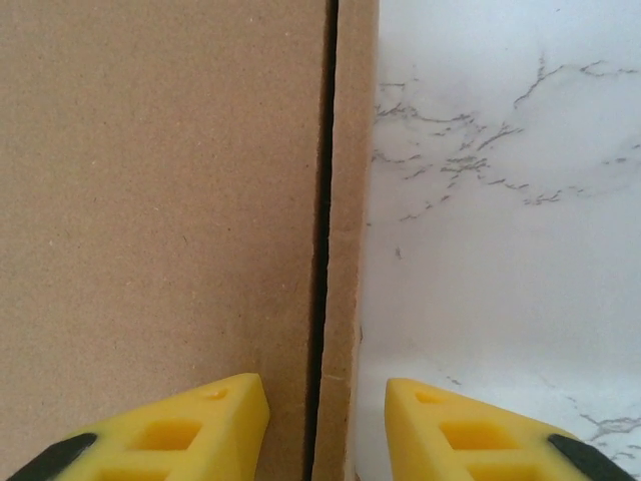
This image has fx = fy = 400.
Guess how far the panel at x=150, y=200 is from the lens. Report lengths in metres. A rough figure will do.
Roughly 0.10 metres.
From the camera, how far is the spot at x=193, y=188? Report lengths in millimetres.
Approximately 95 millimetres.
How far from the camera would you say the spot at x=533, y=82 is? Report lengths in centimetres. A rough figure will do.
13 centimetres, roughly.
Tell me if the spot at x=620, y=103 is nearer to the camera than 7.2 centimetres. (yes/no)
no
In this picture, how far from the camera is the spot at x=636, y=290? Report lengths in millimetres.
Roughly 120 millimetres from the viewpoint.
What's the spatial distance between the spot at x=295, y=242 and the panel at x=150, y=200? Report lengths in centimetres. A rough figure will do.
Just about 4 centimetres.
